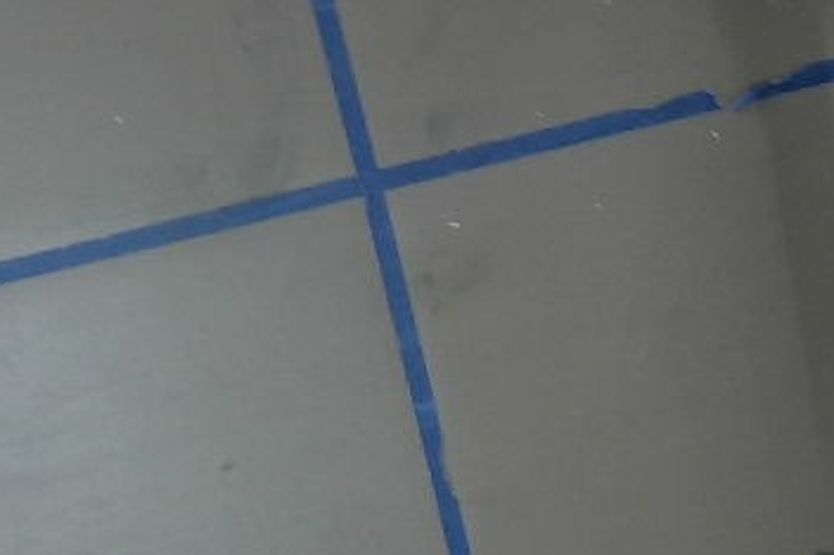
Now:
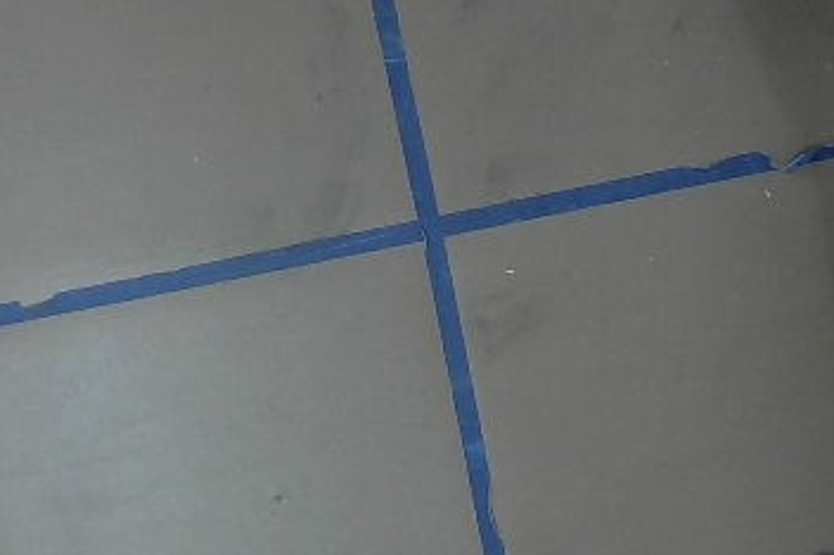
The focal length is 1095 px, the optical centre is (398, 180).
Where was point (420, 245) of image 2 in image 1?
[360, 201]
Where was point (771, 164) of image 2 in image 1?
[717, 103]
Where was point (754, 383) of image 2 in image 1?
[706, 326]
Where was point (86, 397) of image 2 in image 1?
[17, 373]
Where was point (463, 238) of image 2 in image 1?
[404, 191]
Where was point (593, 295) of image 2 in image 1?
[540, 244]
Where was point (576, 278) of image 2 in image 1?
[522, 228]
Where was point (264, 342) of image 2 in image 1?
[201, 308]
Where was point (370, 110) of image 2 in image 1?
[301, 61]
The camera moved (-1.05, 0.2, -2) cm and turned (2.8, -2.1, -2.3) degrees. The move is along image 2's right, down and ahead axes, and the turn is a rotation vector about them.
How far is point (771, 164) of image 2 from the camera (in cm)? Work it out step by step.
Match in image 1: (717, 103)
Lens distortion: small
With the camera's turn undone = (717, 103) rotated by (-2.8, 2.1, 2.3) degrees = (762, 170)
Disparity in x = 762 − 771 = -9 px, too small to triangulate
Depth by eye ≈ 49.0 cm
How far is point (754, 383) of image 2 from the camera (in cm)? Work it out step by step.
Match in image 1: (706, 326)
Lens distortion: small
With the camera's turn undone = (706, 326) rotated by (-2.8, 2.1, 2.3) degrees = (745, 396)
Disparity in y = 396 − 383 = 13 px
Pixels from centre = 396 − 180 = 216 px
Depth = (focal length × move down − pixels from centre × move ahead) ÷ disparity = (1095 × 0.2 − 216 × (-2)) ÷ 13 = (219 − (-432)) ÷ 13 = 651 ÷ 13 = 50.1 cm
